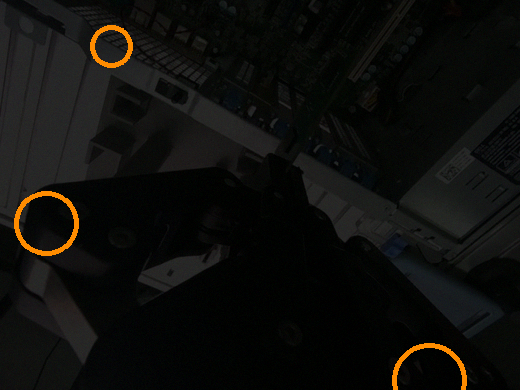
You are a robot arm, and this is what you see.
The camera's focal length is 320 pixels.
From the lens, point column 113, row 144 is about 14.5 inches away.
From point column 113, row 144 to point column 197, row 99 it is 8.4 inches.
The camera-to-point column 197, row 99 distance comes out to 7.8 inches.
